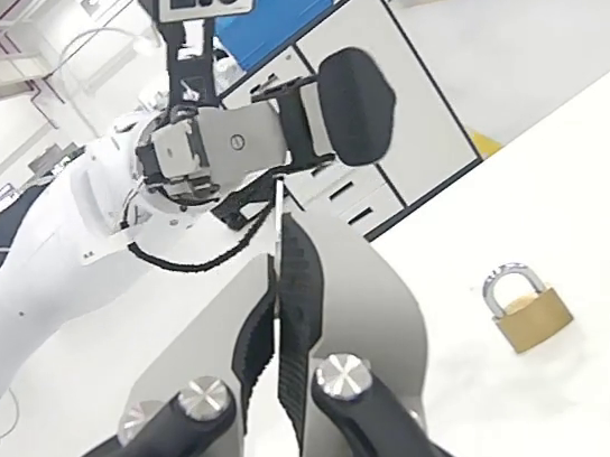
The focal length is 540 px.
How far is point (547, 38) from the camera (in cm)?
276.0
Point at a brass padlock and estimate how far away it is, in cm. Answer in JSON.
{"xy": [527, 320], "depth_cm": 35.3}
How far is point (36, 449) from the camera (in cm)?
300.9
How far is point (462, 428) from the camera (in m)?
0.35
